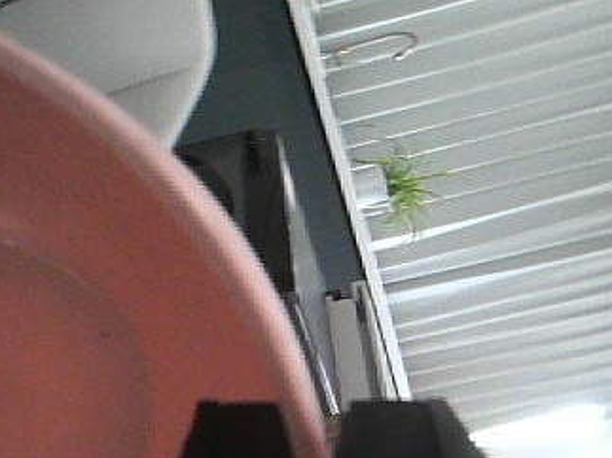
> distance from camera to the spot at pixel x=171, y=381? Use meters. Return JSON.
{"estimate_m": 0.162}
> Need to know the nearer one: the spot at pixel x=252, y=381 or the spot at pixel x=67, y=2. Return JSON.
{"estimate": "spot at pixel x=252, y=381"}
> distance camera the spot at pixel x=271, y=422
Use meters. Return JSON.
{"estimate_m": 0.108}
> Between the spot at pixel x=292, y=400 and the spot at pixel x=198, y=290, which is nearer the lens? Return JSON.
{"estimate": "spot at pixel x=292, y=400"}
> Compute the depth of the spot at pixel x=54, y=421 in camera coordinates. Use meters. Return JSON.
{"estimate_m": 0.171}
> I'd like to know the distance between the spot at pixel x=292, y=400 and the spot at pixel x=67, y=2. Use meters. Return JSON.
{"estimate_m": 1.010}
